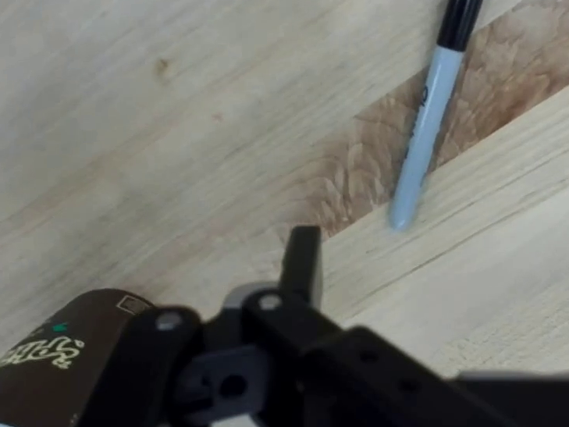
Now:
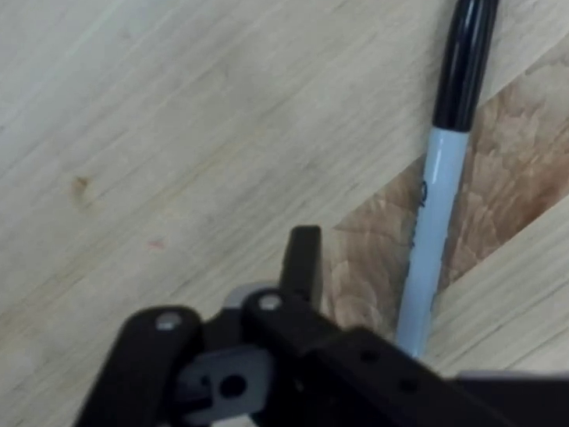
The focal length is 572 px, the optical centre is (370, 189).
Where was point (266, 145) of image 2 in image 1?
[308, 47]
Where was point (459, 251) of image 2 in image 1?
[446, 144]
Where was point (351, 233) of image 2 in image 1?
[366, 122]
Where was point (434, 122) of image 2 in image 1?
[438, 42]
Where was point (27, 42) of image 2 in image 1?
out of view
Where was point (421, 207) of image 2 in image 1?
[422, 106]
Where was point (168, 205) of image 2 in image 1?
[229, 87]
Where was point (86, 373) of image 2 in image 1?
[155, 211]
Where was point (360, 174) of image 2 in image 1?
[377, 77]
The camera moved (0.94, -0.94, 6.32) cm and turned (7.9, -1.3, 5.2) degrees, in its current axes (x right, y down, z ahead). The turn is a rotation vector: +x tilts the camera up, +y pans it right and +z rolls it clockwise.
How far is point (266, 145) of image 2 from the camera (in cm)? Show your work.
In image 1: (308, 47)
Lens distortion: small
Corrected for the turn = (308, 47) rotated by (-7.9, 1.3, -5.2) degrees = (314, 134)
Disparity in x = 314 - 266 = 48 px
Pixels from centre = 314 - 370 = -56 px
Depth = (focal length * move right - pixels from centre * move ahead) / disparity = (572 * 0.94 - (-56) * 6.32) / 48 = (537.68 - (-353.92)) / 48 = 891.6 / 48 = 18.6 cm
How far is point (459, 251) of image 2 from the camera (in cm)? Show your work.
In image 1: (446, 144)
Lens distortion: small
Corrected for the turn = (446, 144) rotated by (-7.9, 1.3, -5.2) degrees = (458, 216)
Disparity in y = 216 - 251 = -35 px
Pixels from centre = 216 - 189 = 27 px
Depth = (focal length * move down - pixels from centre * move ahead) / disparity = (572 * (-0.94) - 27 * 6.32) / (-35) = (-537.68 - 170.64) / (-35) = -708.32 / (-35) = 20.2 cm
